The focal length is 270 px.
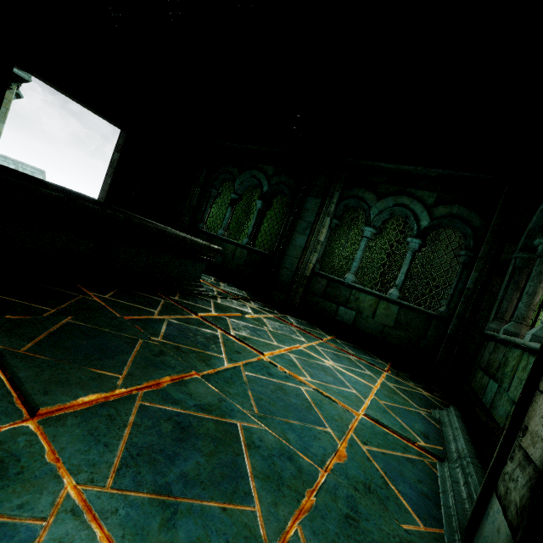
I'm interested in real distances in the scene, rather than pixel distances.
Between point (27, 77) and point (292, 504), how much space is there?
16.3 m

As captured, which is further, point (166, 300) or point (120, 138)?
point (120, 138)

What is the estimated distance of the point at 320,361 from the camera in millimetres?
3768

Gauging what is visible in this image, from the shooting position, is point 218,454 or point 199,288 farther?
point 199,288

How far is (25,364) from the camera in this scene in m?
1.56

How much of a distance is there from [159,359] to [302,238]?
4.61 meters

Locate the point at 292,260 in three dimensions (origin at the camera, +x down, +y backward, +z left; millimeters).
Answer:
(-245, -6277, -481)

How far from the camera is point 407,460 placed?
210cm

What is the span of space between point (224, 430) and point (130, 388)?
646 mm

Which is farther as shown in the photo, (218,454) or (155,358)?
(155,358)

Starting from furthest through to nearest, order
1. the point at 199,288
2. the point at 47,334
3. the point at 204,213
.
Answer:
the point at 204,213
the point at 199,288
the point at 47,334

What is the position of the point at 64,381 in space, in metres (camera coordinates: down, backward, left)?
(0.62, -1.54, 1.17)

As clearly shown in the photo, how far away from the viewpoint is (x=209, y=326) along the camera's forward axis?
3500 mm

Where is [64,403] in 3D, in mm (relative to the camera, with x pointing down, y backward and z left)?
(676, -1392, 1059)

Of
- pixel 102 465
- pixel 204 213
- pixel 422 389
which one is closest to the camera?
pixel 102 465

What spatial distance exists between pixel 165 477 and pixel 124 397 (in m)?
0.60

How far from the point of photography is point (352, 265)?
5945mm

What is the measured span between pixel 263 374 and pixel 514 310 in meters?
3.96

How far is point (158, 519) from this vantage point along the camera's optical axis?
104 centimetres

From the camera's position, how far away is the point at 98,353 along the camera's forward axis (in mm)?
1935

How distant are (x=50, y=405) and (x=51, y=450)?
26 cm

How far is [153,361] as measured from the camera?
2.10 metres

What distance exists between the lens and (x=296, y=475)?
1525 millimetres
